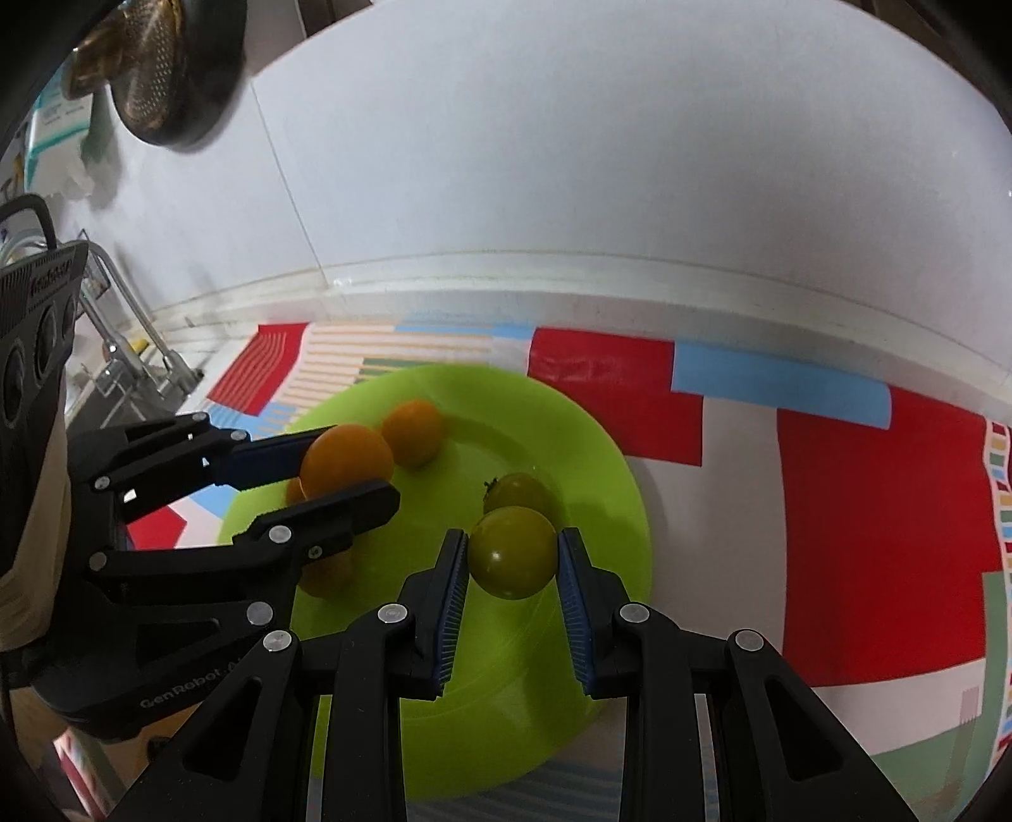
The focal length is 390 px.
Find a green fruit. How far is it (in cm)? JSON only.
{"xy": [511, 549], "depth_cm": 10.8}
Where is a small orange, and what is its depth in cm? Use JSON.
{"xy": [412, 429], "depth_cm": 18.5}
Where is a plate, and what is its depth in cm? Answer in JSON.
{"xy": [511, 706], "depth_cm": 11.4}
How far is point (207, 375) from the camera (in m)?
0.336
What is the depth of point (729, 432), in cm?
18.6
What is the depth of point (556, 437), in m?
0.183
